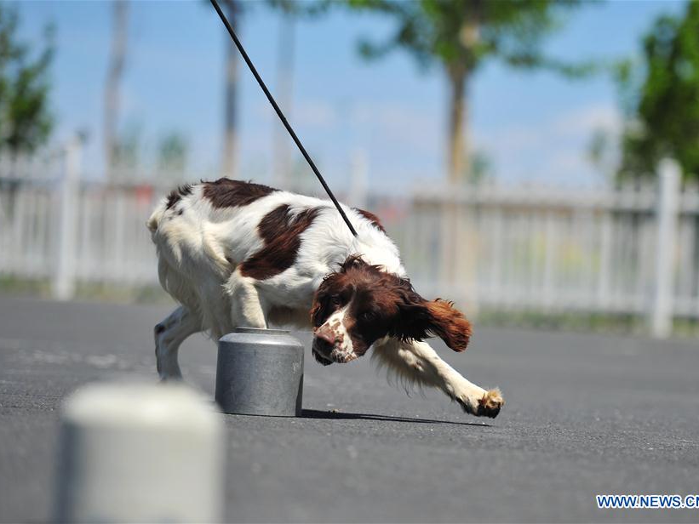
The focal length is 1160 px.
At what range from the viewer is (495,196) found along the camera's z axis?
18.4 metres

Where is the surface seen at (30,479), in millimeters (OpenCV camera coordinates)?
(-1093, 745, 3969)

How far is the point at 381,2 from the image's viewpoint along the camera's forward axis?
22.4m

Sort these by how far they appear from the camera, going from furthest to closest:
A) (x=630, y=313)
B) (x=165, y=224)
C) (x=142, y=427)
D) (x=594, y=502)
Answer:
(x=630, y=313)
(x=165, y=224)
(x=594, y=502)
(x=142, y=427)

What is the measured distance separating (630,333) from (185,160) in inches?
305

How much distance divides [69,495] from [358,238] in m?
3.51

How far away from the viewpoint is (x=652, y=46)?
29.2 meters

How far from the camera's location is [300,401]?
19.9 feet

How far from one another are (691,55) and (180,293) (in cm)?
2375

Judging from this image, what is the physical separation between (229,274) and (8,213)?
554 inches

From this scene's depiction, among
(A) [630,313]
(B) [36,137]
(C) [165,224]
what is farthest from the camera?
(B) [36,137]

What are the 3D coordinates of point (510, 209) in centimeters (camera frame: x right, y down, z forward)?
(255, -83, 1835)

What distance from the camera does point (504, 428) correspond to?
6345 millimetres

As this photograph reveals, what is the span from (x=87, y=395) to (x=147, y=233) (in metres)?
17.0

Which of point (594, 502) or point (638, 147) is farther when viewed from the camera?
point (638, 147)

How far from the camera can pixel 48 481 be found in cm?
399

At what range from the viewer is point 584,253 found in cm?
1798

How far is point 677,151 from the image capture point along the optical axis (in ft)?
95.2

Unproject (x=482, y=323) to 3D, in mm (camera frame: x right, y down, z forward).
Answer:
(2119, 985, 18504)

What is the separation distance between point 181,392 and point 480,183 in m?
15.6

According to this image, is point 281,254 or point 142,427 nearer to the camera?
point 142,427

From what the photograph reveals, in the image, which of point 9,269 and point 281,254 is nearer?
point 281,254

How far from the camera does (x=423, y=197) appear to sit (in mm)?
18533
